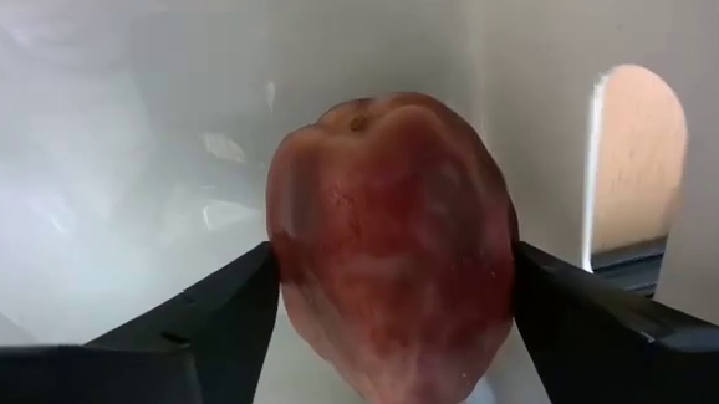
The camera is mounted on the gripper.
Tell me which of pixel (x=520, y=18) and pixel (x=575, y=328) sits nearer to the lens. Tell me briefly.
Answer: Pixel (x=575, y=328), by the look of it.
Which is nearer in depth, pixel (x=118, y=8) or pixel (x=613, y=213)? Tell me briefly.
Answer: Pixel (x=118, y=8) is nearer.
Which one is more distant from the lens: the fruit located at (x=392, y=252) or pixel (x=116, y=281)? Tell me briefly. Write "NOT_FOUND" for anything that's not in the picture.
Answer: Pixel (x=116, y=281) sits farther back.
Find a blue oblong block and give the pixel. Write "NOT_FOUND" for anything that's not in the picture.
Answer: NOT_FOUND
